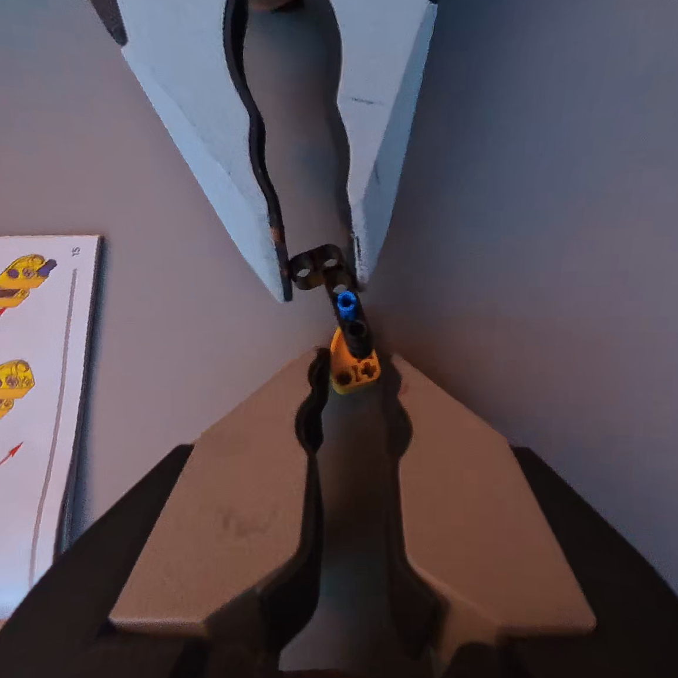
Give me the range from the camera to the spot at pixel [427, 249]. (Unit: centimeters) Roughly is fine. 17
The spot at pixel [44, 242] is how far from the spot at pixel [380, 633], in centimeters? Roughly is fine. 17
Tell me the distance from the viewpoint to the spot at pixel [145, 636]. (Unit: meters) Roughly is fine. 0.06
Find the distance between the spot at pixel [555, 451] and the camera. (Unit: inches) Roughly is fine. 6
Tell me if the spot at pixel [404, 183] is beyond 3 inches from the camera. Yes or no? Yes.
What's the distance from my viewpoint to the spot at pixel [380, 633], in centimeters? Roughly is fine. 13
